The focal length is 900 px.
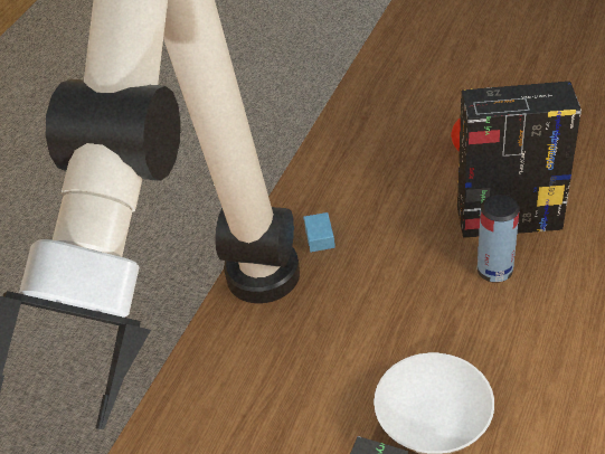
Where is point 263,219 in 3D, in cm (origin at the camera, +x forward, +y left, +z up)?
(123.6, 5.3, 1.0)

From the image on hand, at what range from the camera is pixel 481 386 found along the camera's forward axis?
1147 millimetres

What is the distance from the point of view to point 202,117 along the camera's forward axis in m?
1.062

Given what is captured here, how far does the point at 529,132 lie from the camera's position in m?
1.240

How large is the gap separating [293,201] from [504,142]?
383mm

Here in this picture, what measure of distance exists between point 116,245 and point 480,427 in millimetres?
555

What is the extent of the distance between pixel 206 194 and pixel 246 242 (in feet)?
5.547

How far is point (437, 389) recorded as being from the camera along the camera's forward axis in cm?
118.3

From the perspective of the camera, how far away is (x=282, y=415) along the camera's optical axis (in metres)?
1.189

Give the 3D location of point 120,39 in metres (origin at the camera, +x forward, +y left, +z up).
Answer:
(0.804, 0.160, 0.165)

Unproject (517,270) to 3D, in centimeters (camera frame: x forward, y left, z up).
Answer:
(132.8, -32.0, -6.4)

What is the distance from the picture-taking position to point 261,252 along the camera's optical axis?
1266 mm

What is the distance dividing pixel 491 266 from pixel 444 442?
284 millimetres

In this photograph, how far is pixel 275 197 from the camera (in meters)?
1.493

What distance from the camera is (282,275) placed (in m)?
1.319

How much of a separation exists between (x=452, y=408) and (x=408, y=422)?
6.1 centimetres

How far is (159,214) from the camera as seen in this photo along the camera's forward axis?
2.888 meters
